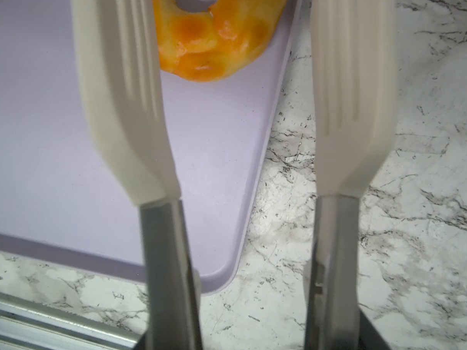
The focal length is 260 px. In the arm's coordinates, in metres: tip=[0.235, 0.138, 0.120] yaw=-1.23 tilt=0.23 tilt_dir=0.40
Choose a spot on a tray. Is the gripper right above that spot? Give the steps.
Tray: at (11, 185)
Spot straight below the gripper: (262, 183)
Gap right in the image ≈ -0.195 m
Gap up in the image ≈ -0.002 m
Image right, in the arm's axes = (cos(yaw), sin(yaw)) = (cos(-1.23), sin(-1.23)) = (0.334, -0.942)
Image up, in the arm's axes = (-sin(yaw), cos(yaw)) = (0.942, 0.334)
Move = gap right · image right + gap up · image up = -0.195 · (0.334, -0.942) + (-0.002) · (0.942, 0.334) = (-0.067, 0.183) m
Target = tip + move = (0.235, 0.138) + (-0.067, 0.183) = (0.168, 0.321) m
Length of the move = √((-0.067)² + 0.183²) = 0.195 m
Lined up (within 0.02 m)? 0.195 ≥ 0.02, so no
